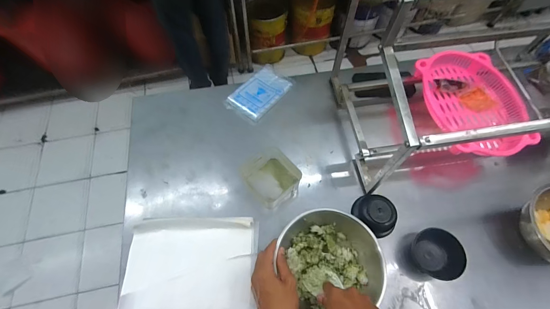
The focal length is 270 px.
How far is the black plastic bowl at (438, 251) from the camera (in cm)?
52.5
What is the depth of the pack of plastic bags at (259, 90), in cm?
70.8
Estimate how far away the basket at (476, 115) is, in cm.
62.5
